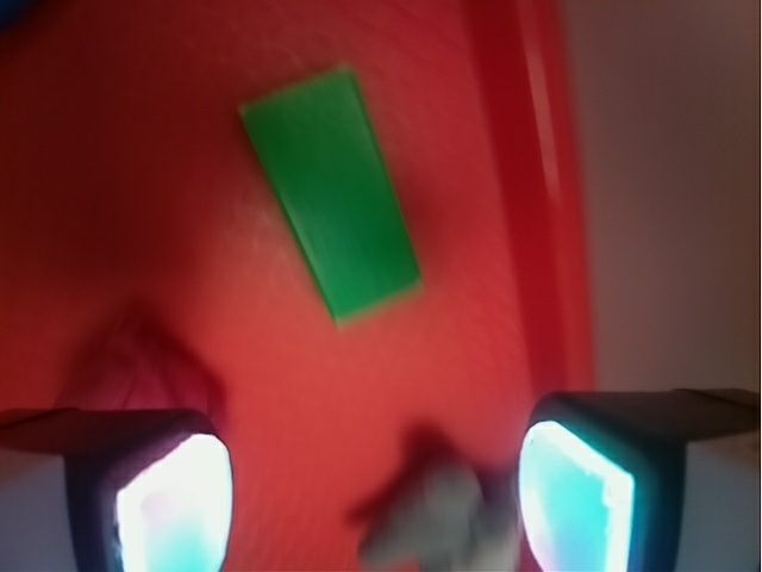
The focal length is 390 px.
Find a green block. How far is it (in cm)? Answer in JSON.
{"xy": [311, 131], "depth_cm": 11.0}
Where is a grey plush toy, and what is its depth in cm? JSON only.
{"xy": [456, 521], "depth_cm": 15.6}
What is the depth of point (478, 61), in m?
0.118
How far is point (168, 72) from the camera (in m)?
0.101
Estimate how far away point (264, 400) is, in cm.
14.6
